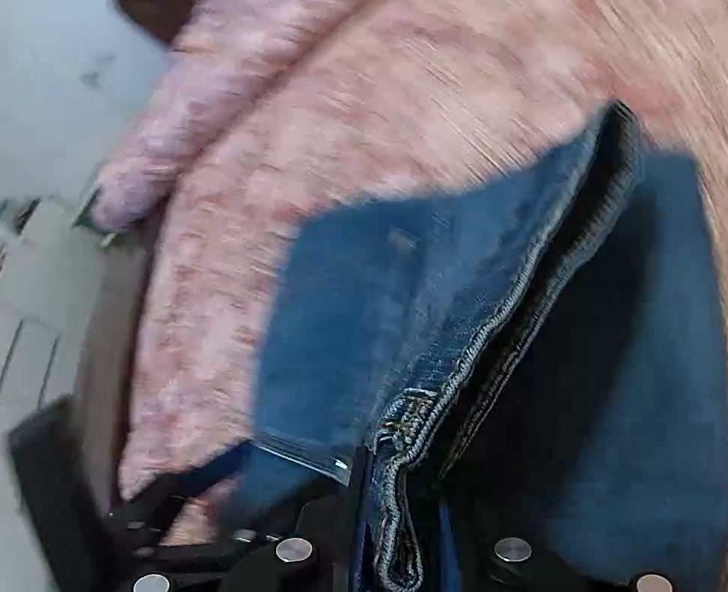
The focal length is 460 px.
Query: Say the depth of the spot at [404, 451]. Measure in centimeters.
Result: About 10.9cm.
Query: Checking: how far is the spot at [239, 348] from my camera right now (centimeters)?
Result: About 38.2cm.
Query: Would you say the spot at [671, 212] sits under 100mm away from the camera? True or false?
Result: False.
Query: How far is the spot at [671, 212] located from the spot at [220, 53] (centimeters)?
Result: About 92.4cm.
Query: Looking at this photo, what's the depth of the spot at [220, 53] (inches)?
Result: About 33.0in.
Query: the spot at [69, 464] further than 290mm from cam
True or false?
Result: False.
